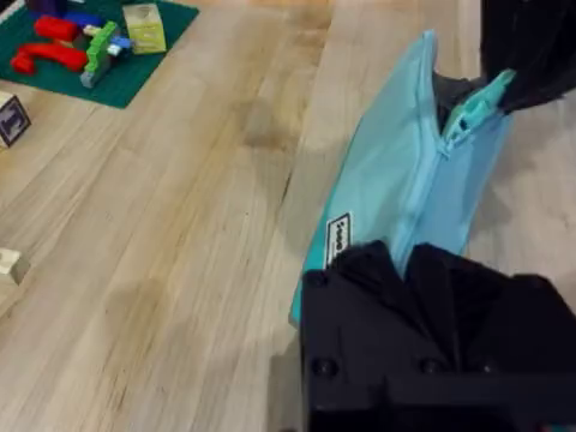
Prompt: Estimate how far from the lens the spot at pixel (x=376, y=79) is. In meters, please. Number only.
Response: 0.410

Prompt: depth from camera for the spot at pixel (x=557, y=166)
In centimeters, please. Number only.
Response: 35.9

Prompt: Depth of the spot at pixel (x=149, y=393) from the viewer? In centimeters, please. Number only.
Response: 23.7

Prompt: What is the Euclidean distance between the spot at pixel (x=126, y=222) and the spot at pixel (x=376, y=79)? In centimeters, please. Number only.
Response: 25.8

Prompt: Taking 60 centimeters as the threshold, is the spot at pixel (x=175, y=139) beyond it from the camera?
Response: No.

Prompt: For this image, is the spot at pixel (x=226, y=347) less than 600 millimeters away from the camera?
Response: Yes.

